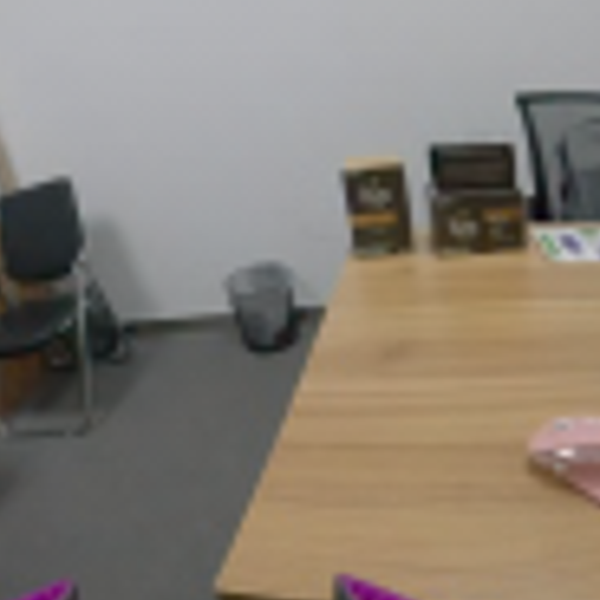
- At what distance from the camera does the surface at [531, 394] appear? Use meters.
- 0.53 meters
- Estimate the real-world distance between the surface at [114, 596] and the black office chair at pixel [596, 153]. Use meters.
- 1.73 meters
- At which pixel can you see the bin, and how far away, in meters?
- [264, 303], 2.12 meters
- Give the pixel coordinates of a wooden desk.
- [440, 453]
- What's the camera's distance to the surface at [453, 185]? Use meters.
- 0.83 meters
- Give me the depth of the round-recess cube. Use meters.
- The camera can't see the round-recess cube from here.
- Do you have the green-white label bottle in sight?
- no
